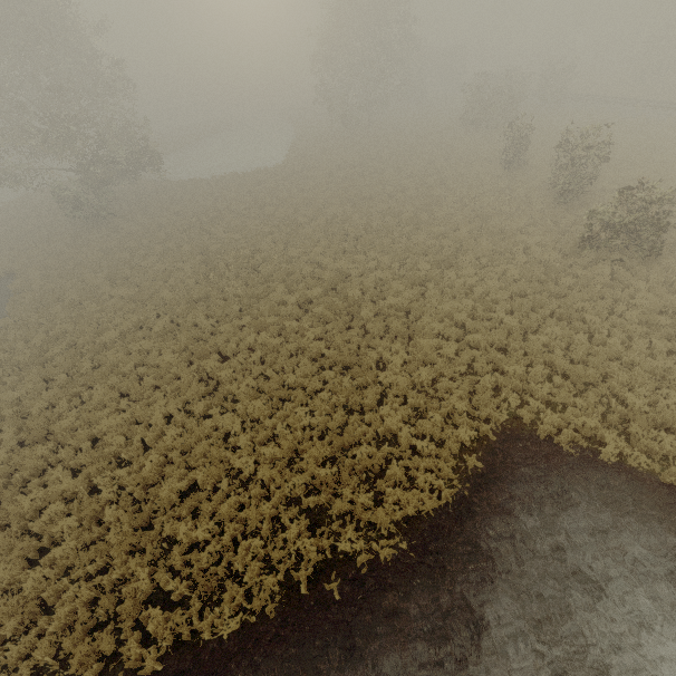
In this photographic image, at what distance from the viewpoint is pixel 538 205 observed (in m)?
19.9

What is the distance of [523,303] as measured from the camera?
1394 cm

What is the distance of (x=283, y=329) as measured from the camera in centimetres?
1540

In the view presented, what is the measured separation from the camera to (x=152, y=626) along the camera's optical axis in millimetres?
7531

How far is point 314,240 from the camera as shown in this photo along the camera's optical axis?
69.7 feet

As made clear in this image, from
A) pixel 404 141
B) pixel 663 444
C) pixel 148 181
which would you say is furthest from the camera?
pixel 148 181

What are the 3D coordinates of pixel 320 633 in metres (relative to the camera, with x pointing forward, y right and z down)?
(7.32, -0.36, 6.08)

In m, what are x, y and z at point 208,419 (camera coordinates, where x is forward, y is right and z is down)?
(11.51, -4.19, 2.65)

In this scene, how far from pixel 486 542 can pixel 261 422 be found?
718 centimetres

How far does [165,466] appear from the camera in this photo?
36.1 feet

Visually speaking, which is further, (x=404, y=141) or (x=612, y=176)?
(x=404, y=141)

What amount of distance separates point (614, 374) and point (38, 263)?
33.3 meters

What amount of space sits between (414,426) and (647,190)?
12946 mm

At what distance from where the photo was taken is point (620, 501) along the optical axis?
8362mm

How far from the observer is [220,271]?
65.8ft

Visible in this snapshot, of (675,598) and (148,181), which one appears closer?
(675,598)

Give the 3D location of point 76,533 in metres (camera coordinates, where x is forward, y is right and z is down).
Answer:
(9.46, -6.95, 5.20)

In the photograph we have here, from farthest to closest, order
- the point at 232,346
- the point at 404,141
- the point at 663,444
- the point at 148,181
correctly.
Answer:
the point at 148,181 > the point at 404,141 > the point at 232,346 > the point at 663,444

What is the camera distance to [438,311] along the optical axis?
1433cm

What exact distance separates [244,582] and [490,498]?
6199 mm

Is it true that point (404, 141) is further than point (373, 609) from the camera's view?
Yes
